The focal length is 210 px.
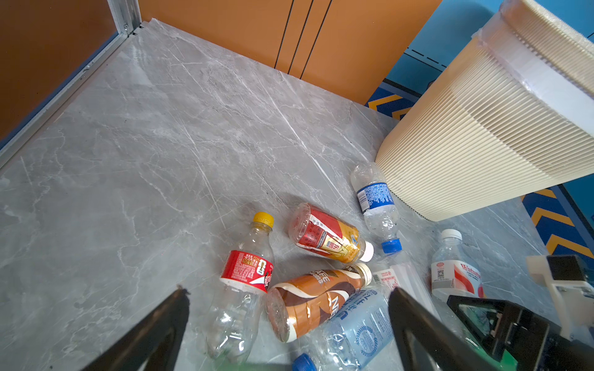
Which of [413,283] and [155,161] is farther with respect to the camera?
[155,161]

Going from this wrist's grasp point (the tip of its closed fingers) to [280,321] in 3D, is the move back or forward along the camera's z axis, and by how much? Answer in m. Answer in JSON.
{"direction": "forward", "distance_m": 0.144}

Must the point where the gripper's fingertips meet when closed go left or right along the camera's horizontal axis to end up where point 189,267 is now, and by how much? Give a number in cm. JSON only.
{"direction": "left", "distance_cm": 13.2}

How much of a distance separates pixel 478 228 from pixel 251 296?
57.4cm

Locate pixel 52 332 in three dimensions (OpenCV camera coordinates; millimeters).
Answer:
(-240, 143, 210)

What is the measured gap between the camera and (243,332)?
21.8cm

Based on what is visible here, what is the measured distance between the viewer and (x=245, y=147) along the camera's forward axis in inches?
15.43

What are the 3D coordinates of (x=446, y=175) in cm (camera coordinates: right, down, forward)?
(27.9, -1.1, 36.9)

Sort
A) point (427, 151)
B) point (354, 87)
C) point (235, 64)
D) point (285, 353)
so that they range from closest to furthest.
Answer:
1. point (285, 353)
2. point (427, 151)
3. point (235, 64)
4. point (354, 87)

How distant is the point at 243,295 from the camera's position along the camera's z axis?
230mm

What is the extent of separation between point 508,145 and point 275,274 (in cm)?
37.2

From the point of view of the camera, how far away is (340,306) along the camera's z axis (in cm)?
27.0

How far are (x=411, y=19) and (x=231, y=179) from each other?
483 millimetres

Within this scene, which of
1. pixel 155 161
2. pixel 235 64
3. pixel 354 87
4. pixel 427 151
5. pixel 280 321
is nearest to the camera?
pixel 280 321

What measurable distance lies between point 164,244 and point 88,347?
112 millimetres

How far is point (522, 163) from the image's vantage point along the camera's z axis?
29.4 cm

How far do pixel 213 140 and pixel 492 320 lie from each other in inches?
19.09

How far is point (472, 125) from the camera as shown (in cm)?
30.4

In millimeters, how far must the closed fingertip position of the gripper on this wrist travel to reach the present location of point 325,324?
208

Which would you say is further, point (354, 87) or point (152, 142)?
point (354, 87)

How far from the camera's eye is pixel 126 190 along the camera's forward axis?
0.960 feet

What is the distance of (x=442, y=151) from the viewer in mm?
352

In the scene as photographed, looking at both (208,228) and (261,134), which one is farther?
(261,134)

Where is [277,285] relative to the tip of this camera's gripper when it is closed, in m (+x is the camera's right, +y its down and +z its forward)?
(-0.014, 0.067, 0.161)

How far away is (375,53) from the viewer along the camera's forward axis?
494 millimetres

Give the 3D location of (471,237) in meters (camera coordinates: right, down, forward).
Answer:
(0.422, 0.120, 0.483)

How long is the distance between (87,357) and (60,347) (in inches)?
1.05
